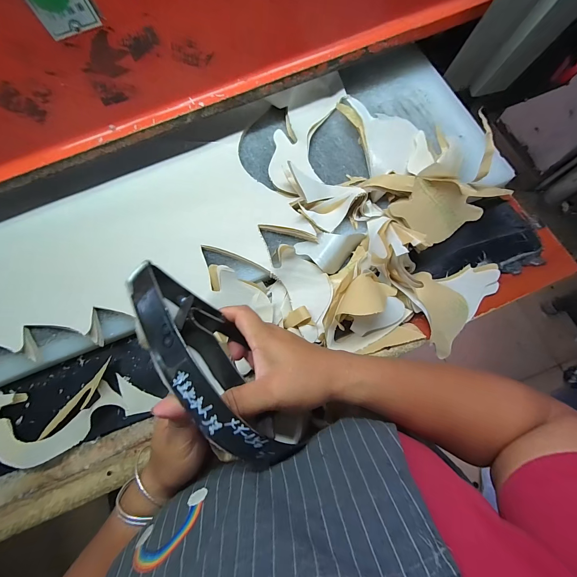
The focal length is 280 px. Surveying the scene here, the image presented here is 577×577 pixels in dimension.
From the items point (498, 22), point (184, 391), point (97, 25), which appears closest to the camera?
point (184, 391)

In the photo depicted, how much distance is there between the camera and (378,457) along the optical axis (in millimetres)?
203

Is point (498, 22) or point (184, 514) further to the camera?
point (498, 22)

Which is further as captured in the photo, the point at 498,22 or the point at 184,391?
the point at 498,22

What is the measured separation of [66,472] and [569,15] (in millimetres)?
1109

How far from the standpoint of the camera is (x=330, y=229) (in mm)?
460

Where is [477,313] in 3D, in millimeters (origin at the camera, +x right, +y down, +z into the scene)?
(316, 42, 461)

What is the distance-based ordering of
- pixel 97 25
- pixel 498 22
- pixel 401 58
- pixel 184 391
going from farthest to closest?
pixel 401 58
pixel 498 22
pixel 97 25
pixel 184 391

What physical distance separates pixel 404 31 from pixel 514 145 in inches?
59.94

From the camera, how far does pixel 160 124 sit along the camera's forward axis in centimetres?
46.4

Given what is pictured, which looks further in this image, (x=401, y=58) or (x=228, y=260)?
(x=401, y=58)

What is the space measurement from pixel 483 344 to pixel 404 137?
1.57m

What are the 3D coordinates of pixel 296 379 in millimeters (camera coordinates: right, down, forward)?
(7, 74, 224)

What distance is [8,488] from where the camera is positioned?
41.1cm

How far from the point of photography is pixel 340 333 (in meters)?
0.46

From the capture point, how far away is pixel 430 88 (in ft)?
1.82

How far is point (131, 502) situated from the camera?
0.825ft

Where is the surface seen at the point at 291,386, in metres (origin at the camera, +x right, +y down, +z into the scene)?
(0.003, 0.078, 0.220)

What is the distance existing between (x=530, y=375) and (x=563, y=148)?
45.13 inches

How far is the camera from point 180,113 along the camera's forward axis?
46.2 centimetres

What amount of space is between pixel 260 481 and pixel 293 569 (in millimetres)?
74

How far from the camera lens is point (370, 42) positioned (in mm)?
473

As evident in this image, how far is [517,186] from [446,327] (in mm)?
1776
